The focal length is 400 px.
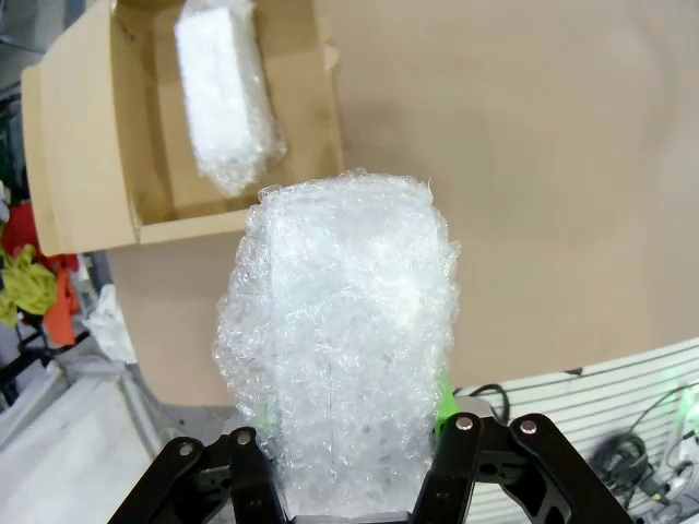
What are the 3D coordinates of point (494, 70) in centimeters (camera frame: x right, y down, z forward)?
(14.0, -19.5, 34.1)

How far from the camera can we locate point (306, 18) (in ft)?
1.093

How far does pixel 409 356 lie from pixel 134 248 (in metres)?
0.402

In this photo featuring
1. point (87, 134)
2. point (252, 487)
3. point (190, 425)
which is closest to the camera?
point (252, 487)

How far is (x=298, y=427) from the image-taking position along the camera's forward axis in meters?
0.103

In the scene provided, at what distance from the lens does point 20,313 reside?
125.4 centimetres

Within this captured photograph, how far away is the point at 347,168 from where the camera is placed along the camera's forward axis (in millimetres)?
374

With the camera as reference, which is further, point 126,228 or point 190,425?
point 190,425

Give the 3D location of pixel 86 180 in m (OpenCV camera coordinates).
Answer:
(-0.248, -0.082, 0.307)

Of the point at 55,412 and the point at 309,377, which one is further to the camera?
the point at 55,412

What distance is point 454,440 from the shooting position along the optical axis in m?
0.095

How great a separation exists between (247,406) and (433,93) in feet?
1.108

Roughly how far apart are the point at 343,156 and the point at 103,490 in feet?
5.173

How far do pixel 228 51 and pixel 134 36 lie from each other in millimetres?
128

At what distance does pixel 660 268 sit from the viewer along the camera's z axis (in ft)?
1.266

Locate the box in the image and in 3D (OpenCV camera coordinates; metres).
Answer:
(76, 142), at (-0.261, -0.119, 0.299)

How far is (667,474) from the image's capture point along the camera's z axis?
2.109 ft

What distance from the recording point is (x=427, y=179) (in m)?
0.374
